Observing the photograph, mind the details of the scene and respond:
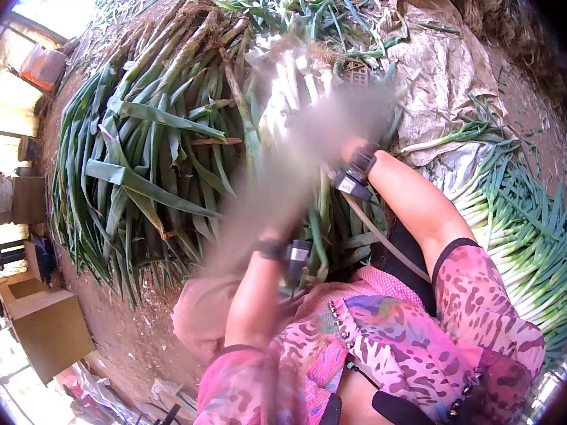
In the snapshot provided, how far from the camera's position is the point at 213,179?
51.8 cm

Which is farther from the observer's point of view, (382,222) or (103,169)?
(382,222)

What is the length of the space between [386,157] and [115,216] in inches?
22.07

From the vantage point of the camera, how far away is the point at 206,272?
2.070ft

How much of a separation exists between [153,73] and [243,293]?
58.9 cm

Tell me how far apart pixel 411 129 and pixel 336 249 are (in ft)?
2.097

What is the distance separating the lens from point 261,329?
1.052ft

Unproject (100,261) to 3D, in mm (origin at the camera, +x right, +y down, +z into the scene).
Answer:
(-500, 133, 432)

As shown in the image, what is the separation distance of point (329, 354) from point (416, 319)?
10.9 centimetres

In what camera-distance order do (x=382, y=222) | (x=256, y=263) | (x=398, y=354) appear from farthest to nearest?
(x=382, y=222) → (x=256, y=263) → (x=398, y=354)

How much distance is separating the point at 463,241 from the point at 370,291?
278mm

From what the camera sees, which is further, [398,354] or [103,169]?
[103,169]

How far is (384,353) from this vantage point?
0.600 feet

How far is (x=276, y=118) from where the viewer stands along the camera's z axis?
0.521m

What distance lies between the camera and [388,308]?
0.830 ft

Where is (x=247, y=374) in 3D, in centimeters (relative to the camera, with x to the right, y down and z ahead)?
(-4.0, 19.1, 20.3)

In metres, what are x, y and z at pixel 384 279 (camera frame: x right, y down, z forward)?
(0.226, 0.147, 0.432)

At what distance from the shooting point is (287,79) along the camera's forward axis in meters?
0.535

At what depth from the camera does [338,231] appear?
1.918 feet

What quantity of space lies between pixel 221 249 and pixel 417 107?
986 millimetres

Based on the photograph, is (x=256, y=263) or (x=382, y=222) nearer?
(x=256, y=263)

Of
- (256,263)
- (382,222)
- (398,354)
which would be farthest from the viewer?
(382,222)

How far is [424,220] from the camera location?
0.261m
